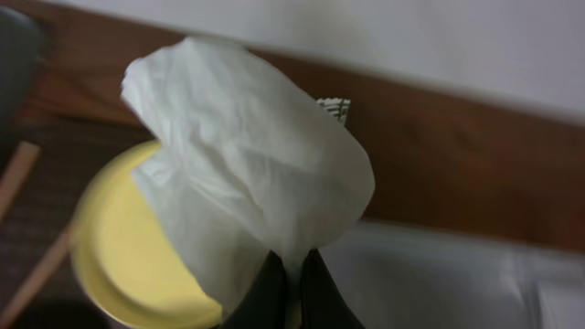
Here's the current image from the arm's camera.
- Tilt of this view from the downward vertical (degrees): 22
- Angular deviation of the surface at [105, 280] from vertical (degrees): 52
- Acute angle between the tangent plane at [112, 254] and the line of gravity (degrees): 72
